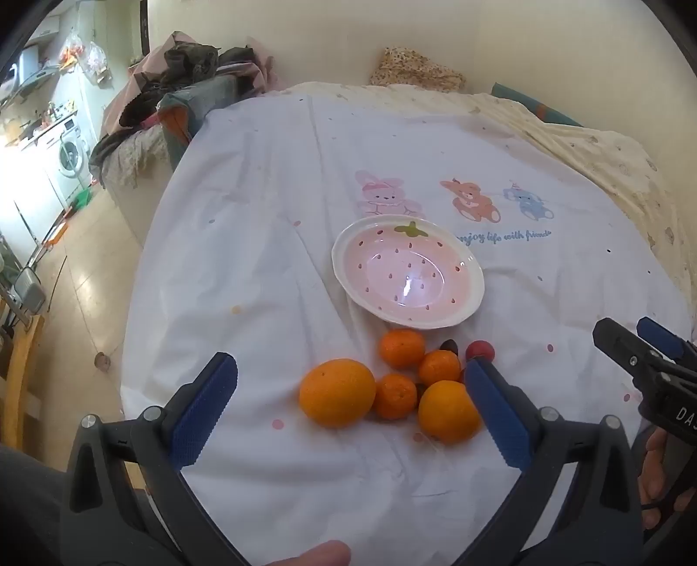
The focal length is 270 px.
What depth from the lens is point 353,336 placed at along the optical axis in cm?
27.1

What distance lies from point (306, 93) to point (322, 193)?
1.920 ft

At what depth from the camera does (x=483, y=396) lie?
8.6 centimetres

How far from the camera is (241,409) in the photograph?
0.197m

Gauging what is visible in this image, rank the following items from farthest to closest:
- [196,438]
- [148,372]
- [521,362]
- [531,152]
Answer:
1. [531,152]
2. [521,362]
3. [148,372]
4. [196,438]

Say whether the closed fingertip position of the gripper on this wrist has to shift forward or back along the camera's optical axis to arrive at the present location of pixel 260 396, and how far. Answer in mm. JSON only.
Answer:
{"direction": "forward", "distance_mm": 80}

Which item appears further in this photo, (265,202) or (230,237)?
(265,202)

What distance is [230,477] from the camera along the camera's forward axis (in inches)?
6.07

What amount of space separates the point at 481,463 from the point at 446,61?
6.522 feet

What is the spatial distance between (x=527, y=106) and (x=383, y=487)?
160.1 centimetres

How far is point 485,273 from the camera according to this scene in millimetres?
348

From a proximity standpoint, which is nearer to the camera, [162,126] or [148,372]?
[148,372]

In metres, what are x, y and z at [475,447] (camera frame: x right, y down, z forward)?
(0.117, 0.157, 0.193)

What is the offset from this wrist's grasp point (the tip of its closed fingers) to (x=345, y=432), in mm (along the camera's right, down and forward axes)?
(-3, 96, 72)

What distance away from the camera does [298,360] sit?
0.242m

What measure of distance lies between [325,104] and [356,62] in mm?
924

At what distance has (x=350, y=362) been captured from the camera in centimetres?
21.6

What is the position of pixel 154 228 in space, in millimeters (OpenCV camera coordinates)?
(-287, -75, 315)

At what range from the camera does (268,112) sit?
23.67 inches

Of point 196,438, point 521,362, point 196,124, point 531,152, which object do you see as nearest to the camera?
point 196,438

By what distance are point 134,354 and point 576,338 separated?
0.572 meters

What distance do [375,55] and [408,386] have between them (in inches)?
68.16

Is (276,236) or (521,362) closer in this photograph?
(521,362)

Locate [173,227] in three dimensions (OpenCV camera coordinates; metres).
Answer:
(-0.262, -0.077, 0.332)

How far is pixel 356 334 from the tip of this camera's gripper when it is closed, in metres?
0.145

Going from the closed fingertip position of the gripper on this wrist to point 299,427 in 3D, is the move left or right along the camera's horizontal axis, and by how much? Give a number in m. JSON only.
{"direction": "left", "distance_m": 0.042}

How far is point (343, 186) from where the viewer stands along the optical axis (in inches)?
17.79
